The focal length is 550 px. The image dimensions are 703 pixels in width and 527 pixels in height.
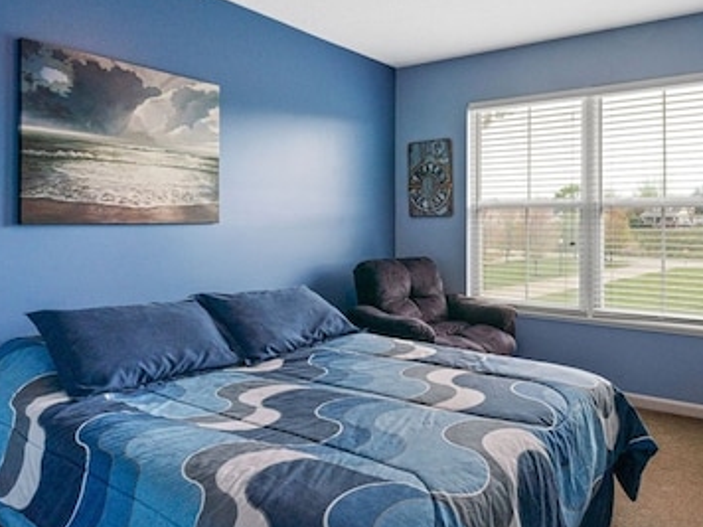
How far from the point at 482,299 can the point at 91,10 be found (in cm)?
319

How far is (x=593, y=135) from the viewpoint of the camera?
3.70 meters

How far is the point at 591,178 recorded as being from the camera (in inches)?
148

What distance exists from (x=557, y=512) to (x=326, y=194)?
2883mm

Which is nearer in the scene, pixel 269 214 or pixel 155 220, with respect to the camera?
pixel 155 220

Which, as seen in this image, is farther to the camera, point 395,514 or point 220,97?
point 220,97

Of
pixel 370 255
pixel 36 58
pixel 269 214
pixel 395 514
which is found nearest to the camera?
pixel 395 514

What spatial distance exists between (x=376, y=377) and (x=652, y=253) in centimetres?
235

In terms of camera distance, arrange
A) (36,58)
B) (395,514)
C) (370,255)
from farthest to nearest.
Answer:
(370,255) > (36,58) > (395,514)

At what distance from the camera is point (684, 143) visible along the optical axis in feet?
11.0

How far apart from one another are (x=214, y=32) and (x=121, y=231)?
129 centimetres

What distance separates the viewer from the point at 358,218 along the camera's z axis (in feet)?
14.6

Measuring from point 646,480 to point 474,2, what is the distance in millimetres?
2804

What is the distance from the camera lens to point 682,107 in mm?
3321

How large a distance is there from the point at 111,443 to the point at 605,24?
361cm

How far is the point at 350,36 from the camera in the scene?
3.91 metres

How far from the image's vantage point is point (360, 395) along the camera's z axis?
2150 mm

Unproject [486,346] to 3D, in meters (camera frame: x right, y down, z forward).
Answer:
(0.88, 0.52, 3.54)

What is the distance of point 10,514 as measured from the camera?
2077 mm

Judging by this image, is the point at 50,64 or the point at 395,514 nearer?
the point at 395,514

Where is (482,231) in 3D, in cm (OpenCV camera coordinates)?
(108, -26, 439)

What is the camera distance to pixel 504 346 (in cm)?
362

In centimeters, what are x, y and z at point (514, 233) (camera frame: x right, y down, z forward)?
(129, -24, 422)
